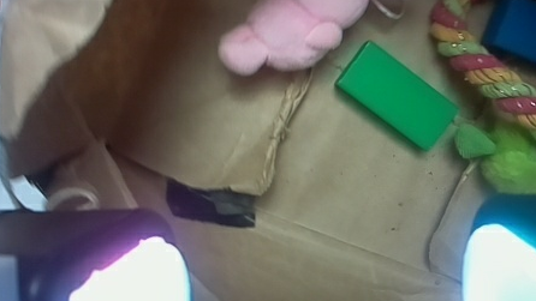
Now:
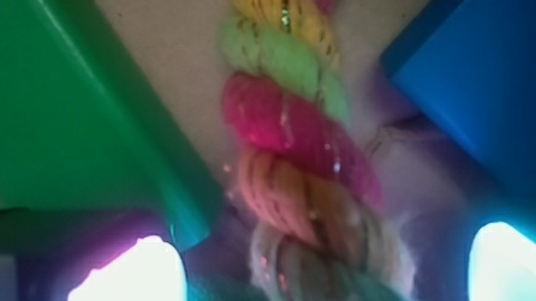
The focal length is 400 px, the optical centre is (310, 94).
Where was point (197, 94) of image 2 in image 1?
[427, 75]
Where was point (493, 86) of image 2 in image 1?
[522, 33]
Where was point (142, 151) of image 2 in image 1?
[431, 91]
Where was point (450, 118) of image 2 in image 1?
[514, 46]
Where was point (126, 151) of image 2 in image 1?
[427, 92]
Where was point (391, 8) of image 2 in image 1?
[479, 23]
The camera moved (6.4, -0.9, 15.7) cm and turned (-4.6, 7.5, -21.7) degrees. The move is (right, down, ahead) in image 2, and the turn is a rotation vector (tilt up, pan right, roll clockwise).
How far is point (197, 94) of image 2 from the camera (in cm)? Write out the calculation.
Match in image 1: (427, 75)
Lens distortion: small
Without the rotation = (427, 75) rotated by (4.6, -7.5, 21.7) degrees = (378, 78)
Shift in x = 378 - 197 = 181 px
Pixels from centre = 378 - 310 = 68 px
Depth = (focal length · move right - pixels from centre · move ahead) / shift = (400 · 6.4 - 68 · 15.7) / 181 = (2560 - 1067.6) / 181 = 1492.4 / 181 = 8.2 cm
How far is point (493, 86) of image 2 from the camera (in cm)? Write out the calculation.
Match in image 1: (522, 33)
Lens distortion: too large to triangulate
Depth by eye ≈ 6.1 cm
